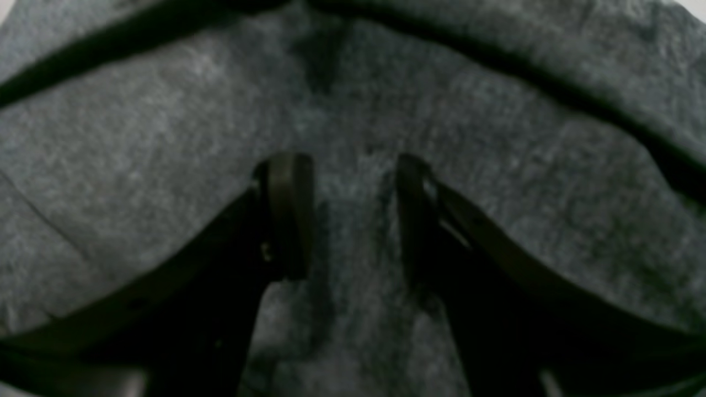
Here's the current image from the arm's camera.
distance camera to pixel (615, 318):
49 millimetres
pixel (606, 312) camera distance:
50 millimetres
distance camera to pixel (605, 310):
51 millimetres
